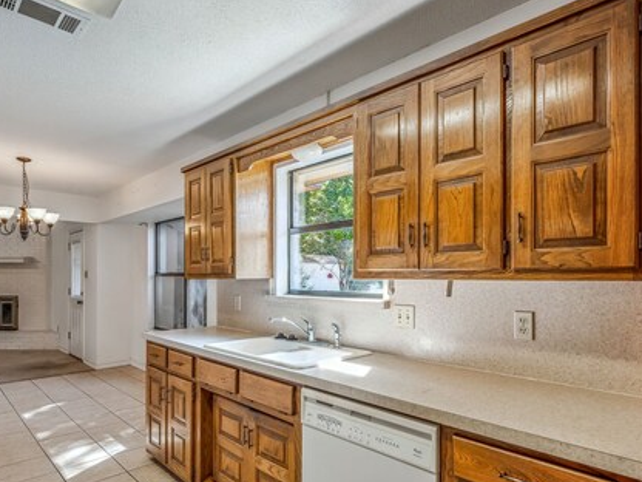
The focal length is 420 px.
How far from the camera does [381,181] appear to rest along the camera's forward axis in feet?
6.26

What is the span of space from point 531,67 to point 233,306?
2599 mm

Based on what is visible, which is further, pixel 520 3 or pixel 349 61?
pixel 349 61

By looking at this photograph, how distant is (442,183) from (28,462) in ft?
11.1

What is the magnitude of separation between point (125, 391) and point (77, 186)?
8.58ft

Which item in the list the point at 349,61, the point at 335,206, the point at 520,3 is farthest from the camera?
the point at 335,206

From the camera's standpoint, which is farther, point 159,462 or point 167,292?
point 167,292

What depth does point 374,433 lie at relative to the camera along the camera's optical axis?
1490 mm

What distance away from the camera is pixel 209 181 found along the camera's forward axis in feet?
9.84

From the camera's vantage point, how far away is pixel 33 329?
7.76 m

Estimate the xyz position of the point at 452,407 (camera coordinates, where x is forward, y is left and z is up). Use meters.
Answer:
(1.35, -0.43, -0.55)

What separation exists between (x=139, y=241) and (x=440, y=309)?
526 centimetres

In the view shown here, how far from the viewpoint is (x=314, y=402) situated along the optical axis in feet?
5.66

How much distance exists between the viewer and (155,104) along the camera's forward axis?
280 cm

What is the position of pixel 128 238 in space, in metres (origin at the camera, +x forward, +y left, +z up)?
(6.16, 2.89, 0.02)

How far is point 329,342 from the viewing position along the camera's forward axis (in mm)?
2559

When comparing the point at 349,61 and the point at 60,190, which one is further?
the point at 60,190

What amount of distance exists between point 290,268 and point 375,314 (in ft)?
3.04

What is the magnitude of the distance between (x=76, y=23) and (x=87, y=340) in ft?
17.5

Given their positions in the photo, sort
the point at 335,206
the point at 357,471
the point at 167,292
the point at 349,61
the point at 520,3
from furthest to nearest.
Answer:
the point at 167,292
the point at 335,206
the point at 349,61
the point at 520,3
the point at 357,471

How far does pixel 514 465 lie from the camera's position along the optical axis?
1175 mm

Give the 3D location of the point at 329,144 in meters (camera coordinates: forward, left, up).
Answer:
(2.40, -0.04, 0.53)

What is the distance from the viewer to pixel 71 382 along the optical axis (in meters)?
5.01
